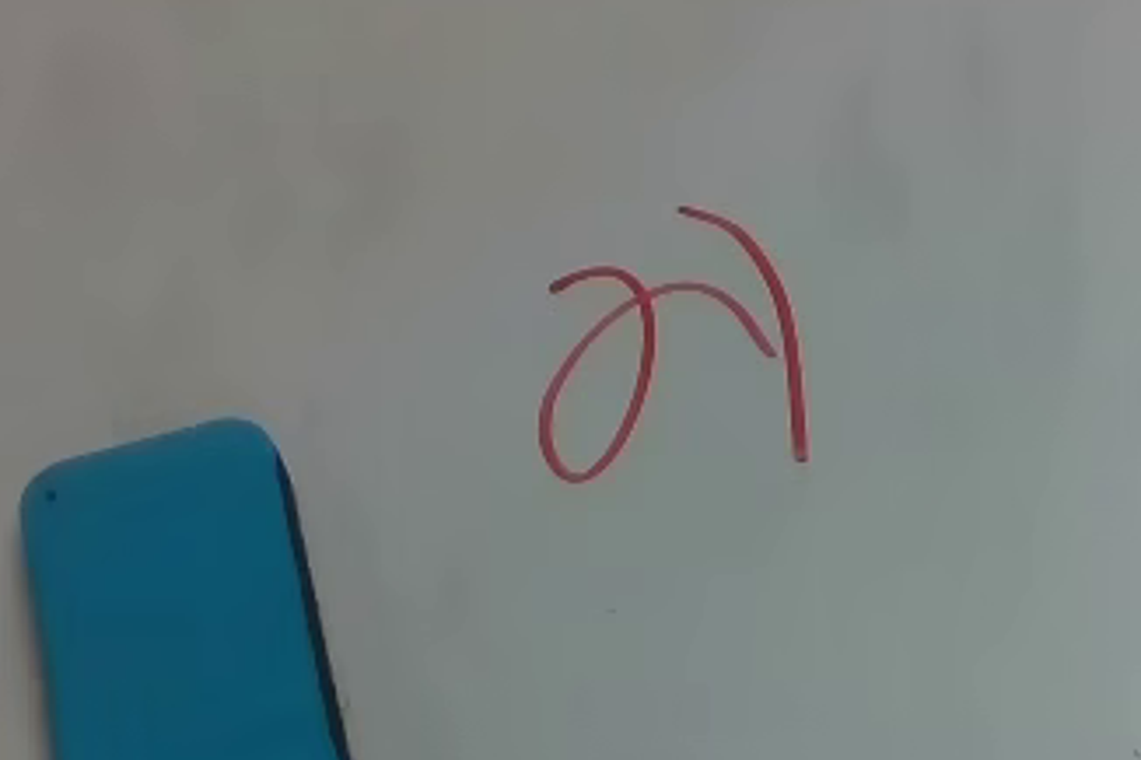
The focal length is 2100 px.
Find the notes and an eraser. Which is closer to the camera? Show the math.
Notes: at (673, 348), depth ≈ 45.8 cm
Eraser: at (194, 684), depth ≈ 39.8 cm
Depths: 39.8 < 45.8
Answer: eraser
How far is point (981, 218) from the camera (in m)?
0.475
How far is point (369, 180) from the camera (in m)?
0.492
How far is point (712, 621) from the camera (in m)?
0.417
